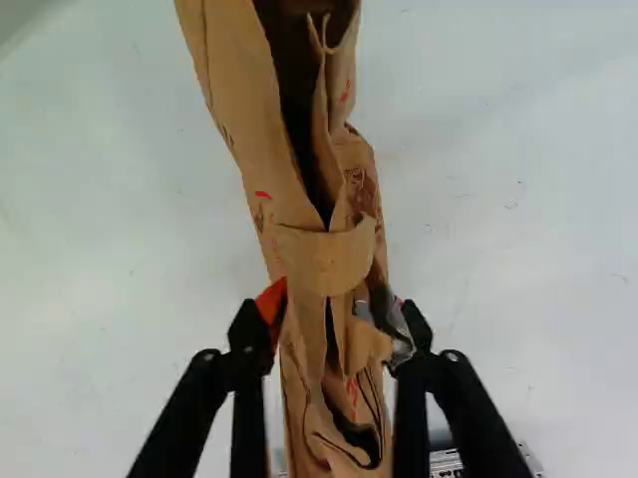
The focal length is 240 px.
The camera depth at the point at (109,78) is 34.6 centimeters.
The camera depth at the point at (394,77) is 34.3 centimeters.
The camera depth at the point at (233,201) is 39.5 centimeters.
The camera depth at the point at (472,57) is 33.4 centimeters.
